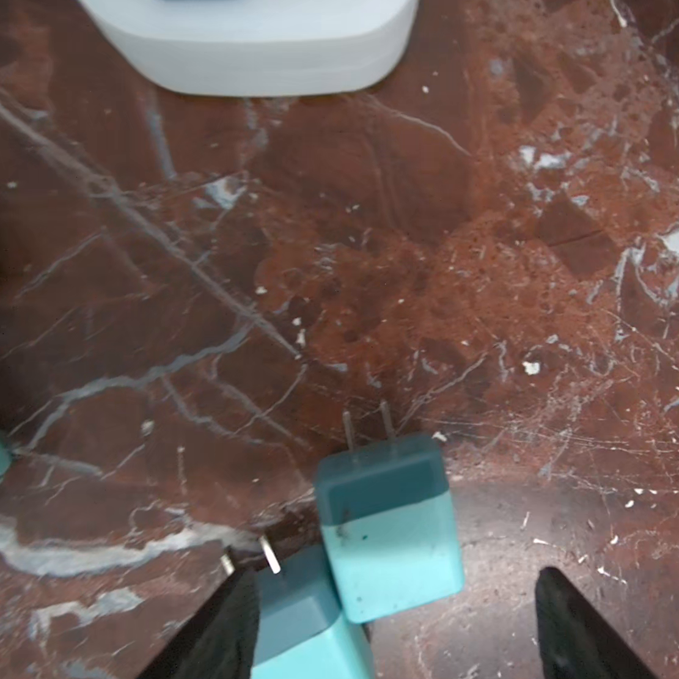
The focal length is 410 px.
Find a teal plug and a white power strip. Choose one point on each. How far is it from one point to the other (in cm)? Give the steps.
Teal plug: pixel (381, 486), depth ~ 12.4 cm
White power strip: pixel (242, 45), depth ~ 11.4 cm
Difference across the image ~ 12.3 cm
Depth difference = 12.4 - 11.4 = 1.0 cm
Total distance = sqrt(difference across the image**2 + depth difference**2) = sqrt(12.3**2 + 1.0**2) = 12.3 cm
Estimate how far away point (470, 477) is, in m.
0.15
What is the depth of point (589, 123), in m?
0.15
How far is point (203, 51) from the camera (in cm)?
11.5
